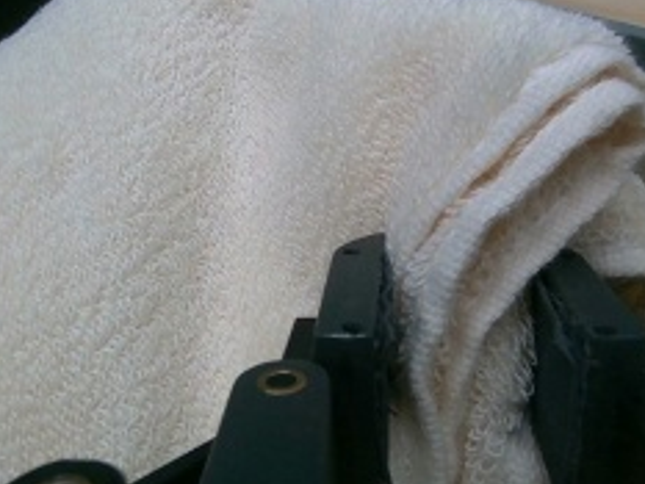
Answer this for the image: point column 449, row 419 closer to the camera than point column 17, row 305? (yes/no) yes
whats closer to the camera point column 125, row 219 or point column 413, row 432 point column 413, row 432
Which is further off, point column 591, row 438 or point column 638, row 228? point column 638, row 228
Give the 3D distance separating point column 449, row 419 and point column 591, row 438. roughly 0.021 metres
